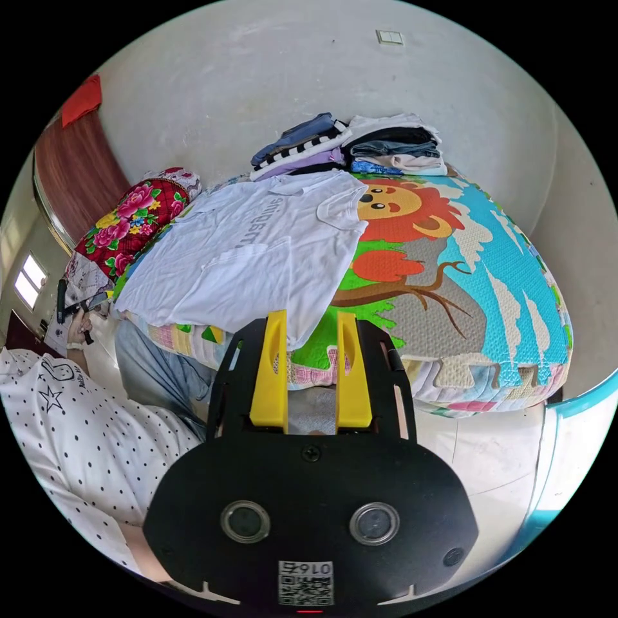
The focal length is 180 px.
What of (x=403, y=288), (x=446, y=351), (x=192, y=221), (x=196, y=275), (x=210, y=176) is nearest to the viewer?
(x=446, y=351)

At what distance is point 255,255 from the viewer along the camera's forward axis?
325 mm

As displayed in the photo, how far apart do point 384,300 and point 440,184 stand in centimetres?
52.9

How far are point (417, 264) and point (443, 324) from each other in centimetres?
10.3

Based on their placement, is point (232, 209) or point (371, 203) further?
point (232, 209)

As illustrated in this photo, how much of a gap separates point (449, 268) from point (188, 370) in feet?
2.96

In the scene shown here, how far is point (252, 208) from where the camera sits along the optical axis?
0.48 metres

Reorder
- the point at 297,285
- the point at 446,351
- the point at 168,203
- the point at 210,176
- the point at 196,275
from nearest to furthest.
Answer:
the point at 446,351 → the point at 297,285 → the point at 196,275 → the point at 168,203 → the point at 210,176

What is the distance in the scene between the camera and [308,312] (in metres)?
0.23

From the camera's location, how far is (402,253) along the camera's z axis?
0.839 ft

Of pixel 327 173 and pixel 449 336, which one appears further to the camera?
pixel 327 173

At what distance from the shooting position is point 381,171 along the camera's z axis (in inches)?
20.04

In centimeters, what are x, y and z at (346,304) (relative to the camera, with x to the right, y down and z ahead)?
(4.5, -1.1, 22.8)

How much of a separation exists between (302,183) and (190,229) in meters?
0.45

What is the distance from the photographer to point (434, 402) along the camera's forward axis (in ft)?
0.68

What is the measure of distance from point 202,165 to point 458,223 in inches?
56.85

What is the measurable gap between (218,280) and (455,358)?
383mm

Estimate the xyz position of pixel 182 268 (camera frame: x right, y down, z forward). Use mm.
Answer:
(-331, -114, 389)

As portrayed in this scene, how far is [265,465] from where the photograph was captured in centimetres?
4.1

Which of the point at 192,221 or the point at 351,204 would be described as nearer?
the point at 351,204

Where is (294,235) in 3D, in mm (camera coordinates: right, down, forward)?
(-32, -149, 334)

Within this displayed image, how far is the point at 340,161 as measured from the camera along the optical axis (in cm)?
53.0

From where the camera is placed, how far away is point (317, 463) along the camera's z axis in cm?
4.2
